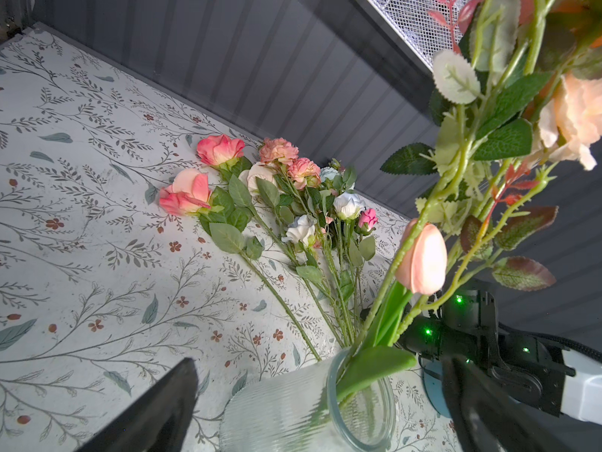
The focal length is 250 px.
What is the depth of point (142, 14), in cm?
46.5
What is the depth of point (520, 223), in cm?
15.8
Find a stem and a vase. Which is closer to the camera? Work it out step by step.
Stem: pixel (247, 259), depth ≈ 41.9 cm
Vase: pixel (285, 413), depth ≈ 22.5 cm
Comparison: 22.5 < 41.9
Closer: vase
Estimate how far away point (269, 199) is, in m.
0.476
